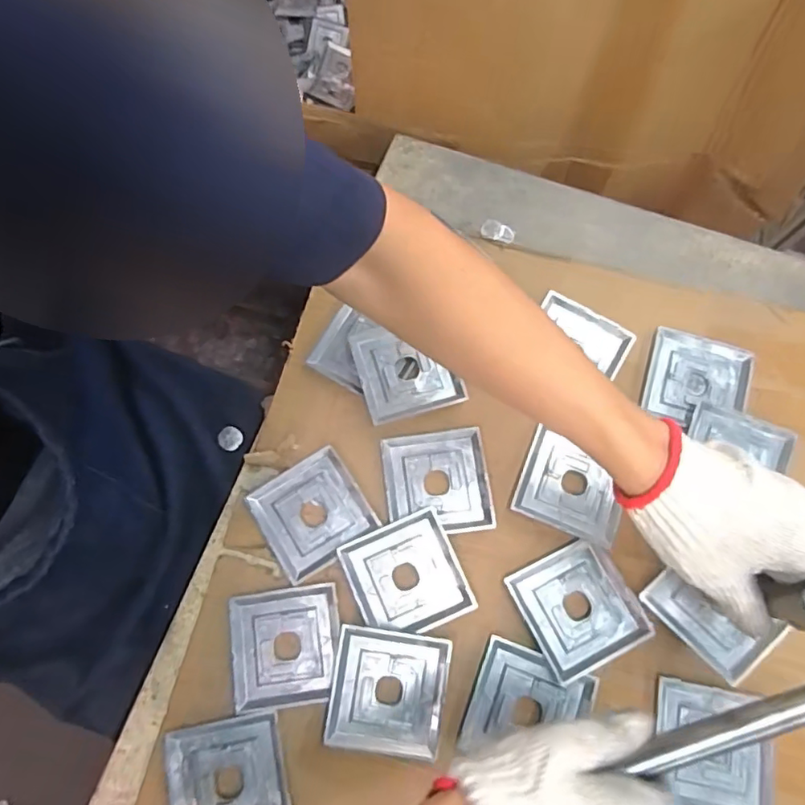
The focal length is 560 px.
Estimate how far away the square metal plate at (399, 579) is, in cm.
47.0
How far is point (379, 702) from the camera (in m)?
0.439
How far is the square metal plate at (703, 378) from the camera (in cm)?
51.7
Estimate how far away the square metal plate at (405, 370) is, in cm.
52.1
